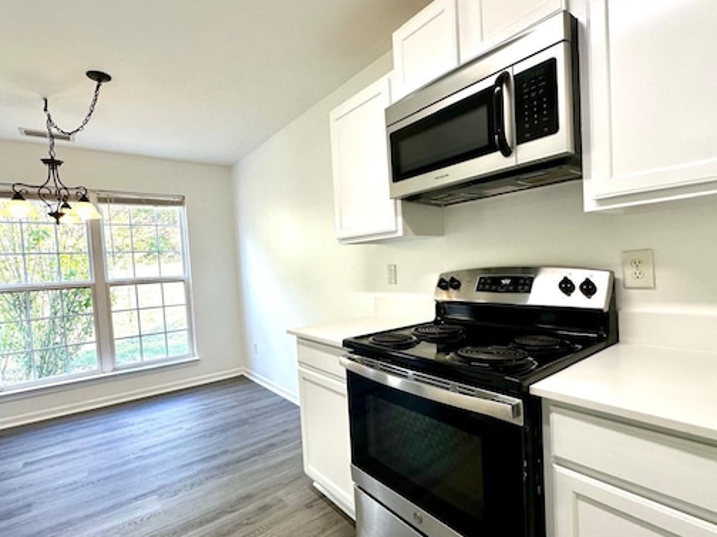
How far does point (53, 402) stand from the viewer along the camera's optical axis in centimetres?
342

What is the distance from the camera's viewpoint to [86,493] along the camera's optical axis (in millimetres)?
2170

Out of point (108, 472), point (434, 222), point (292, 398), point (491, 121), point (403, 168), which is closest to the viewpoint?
point (491, 121)

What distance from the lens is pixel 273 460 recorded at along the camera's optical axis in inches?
95.6

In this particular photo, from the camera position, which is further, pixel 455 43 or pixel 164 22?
pixel 164 22

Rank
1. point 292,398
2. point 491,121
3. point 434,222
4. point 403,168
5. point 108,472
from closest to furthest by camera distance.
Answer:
point 491,121, point 403,168, point 434,222, point 108,472, point 292,398

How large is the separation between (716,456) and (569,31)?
111 centimetres

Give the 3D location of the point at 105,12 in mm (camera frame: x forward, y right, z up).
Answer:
(1771, -1155, 1170)

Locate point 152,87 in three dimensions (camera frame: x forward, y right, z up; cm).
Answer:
(249, -133, 117)

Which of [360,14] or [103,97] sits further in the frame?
[103,97]

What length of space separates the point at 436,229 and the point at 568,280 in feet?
2.23

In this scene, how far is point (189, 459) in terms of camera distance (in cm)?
249

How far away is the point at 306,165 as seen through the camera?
306 cm

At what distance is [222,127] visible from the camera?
3232mm

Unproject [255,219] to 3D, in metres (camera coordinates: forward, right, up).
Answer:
(3.95, -1.07, 0.50)

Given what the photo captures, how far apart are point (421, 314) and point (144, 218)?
10.8 feet

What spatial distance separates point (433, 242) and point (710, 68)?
1235 mm

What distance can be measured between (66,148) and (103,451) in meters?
2.68

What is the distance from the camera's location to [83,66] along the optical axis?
2.20m

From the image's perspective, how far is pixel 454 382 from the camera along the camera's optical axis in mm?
1121

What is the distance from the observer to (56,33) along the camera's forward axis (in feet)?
6.23

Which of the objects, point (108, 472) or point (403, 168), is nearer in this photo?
point (403, 168)

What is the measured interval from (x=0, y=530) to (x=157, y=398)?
1.89 m
